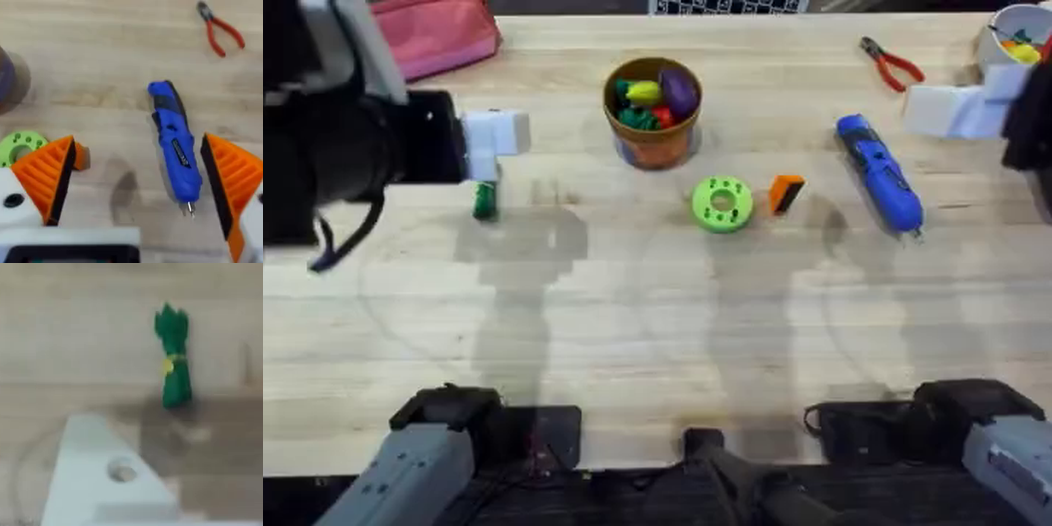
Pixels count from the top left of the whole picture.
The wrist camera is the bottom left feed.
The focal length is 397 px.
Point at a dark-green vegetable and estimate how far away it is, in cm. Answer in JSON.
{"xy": [174, 357], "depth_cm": 40.5}
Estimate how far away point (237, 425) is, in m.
0.399
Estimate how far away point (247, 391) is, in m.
0.407
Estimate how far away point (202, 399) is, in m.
0.406
